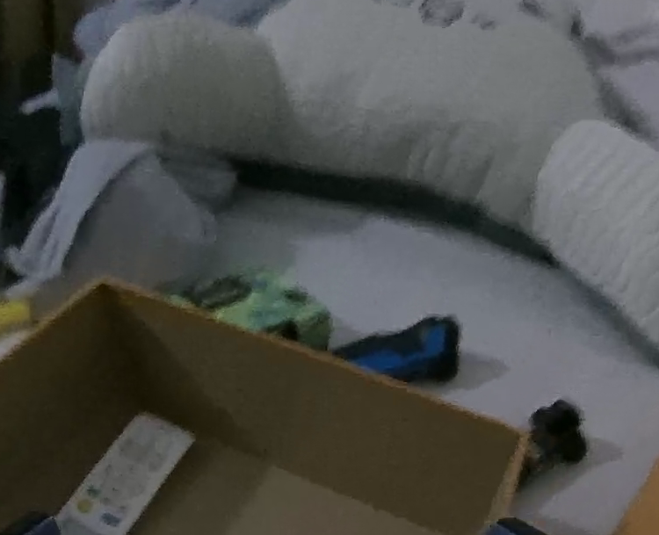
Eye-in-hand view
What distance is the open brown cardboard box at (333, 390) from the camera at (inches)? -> About 15.0 in.
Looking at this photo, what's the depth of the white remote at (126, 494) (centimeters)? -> Depth: 38.9 cm.
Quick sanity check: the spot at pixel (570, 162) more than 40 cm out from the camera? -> yes
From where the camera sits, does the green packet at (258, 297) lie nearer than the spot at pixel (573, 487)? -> no
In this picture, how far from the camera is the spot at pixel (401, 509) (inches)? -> Looks like 16.1 in.
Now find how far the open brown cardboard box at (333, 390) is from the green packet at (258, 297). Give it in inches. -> Somewhere around 7.1 in.
